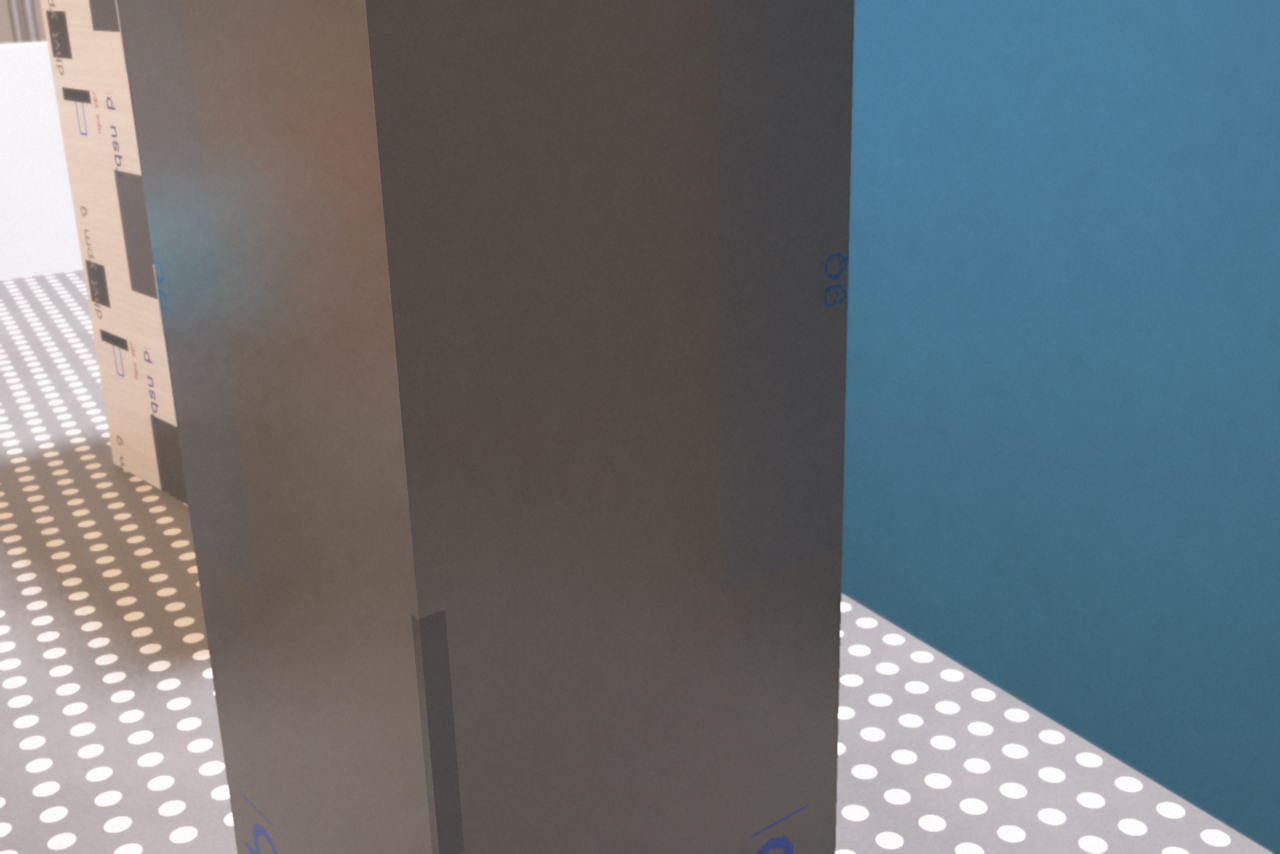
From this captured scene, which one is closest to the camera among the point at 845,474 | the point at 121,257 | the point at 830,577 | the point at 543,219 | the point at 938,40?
the point at 543,219

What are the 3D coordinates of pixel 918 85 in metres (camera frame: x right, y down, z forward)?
(0.105, -0.129, 0.530)

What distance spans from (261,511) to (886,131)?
40.9 cm

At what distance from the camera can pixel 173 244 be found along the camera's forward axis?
0.195 meters

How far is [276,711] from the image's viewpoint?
0.674 ft

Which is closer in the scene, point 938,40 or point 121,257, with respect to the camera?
point 121,257

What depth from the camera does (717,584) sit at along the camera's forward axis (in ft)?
0.636

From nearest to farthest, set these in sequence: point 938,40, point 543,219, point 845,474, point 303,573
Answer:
1. point 543,219
2. point 303,573
3. point 938,40
4. point 845,474

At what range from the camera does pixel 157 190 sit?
19.5cm

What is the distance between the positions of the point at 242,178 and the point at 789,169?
6.9cm

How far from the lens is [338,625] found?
0.593ft

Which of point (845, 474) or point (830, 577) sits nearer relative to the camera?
point (830, 577)

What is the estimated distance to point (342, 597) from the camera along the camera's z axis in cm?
17.8

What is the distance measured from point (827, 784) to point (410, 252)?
4.59 inches

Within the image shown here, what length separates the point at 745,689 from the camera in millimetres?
203

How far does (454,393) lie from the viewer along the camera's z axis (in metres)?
0.158

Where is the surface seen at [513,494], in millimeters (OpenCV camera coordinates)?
(-15, 8, 167)

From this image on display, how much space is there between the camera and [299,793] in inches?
8.11

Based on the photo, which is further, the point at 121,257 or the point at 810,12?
the point at 121,257

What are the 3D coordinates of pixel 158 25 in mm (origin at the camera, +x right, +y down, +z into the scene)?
(-62, -52, 182)

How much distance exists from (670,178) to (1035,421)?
0.366 metres

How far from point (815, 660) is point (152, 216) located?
11.6 cm
